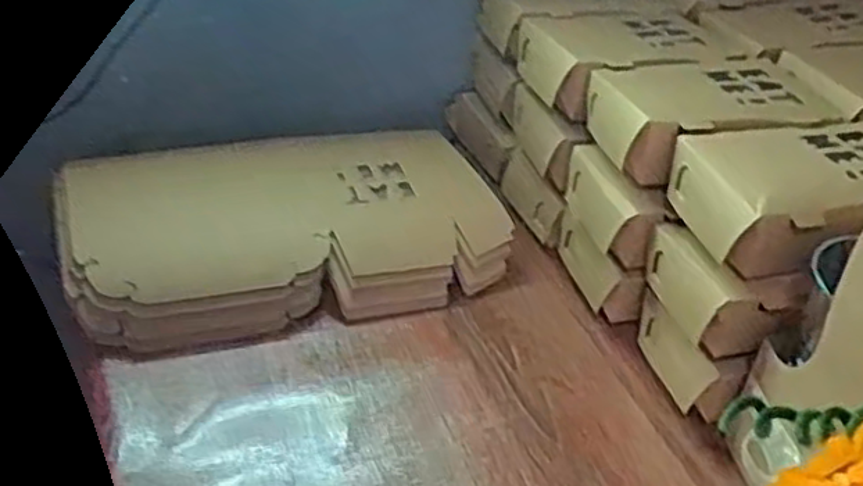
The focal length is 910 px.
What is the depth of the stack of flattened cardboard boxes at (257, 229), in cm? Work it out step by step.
Edges: (60, 262), (508, 212)
Actual size: about 33.0 cm
Apparent size = sqrt((508 - 60)^2 + (262 - 212)^2) = 451 px
Distance from the camera = focal length * actual size / apparent size = 910 * 33.0 / 451 = 66.6 cm
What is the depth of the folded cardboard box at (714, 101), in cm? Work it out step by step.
Edges: (587, 129), (841, 113)
Actual size: about 17.5 cm
Apparent size = sqrt((841 - 587)^2 + (129 - 113)^2) = 255 px
Distance from the camera = focal length * actual size / apparent size = 910 * 17.5 / 255 = 62.5 cm
